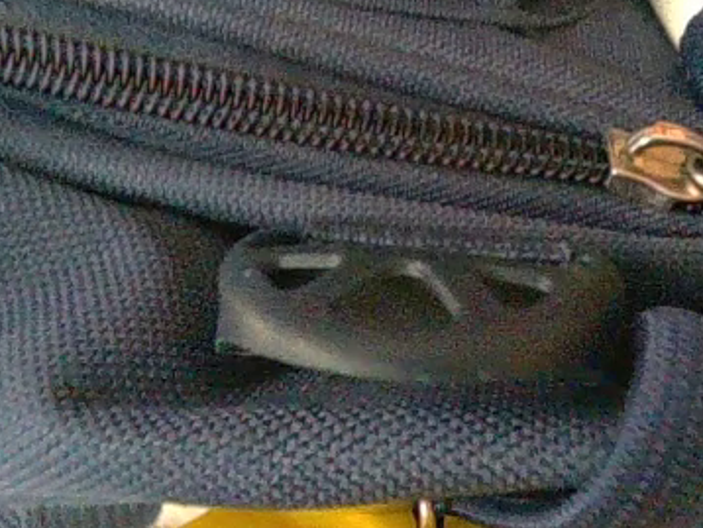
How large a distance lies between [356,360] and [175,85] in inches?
1.59

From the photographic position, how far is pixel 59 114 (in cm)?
8.6

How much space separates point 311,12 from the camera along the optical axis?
9.1 cm

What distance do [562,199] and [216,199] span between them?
3.8 centimetres

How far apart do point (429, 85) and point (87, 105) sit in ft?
0.125

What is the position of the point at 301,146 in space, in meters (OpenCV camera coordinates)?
(-0.005, -0.013, 0.085)

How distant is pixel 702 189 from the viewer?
8.4cm

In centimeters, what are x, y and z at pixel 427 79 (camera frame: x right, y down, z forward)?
(0.9, -2.2, 8.9)

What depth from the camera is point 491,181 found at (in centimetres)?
8.6

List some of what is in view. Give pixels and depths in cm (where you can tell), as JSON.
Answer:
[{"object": "closed zipper", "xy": [275, 114], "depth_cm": 8.5}, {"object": "dark plastic buckle", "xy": [413, 309]}]

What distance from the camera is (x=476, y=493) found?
0.063 m

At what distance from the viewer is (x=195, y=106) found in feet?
0.279

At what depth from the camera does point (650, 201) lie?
0.280 feet

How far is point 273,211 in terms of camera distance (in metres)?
0.083
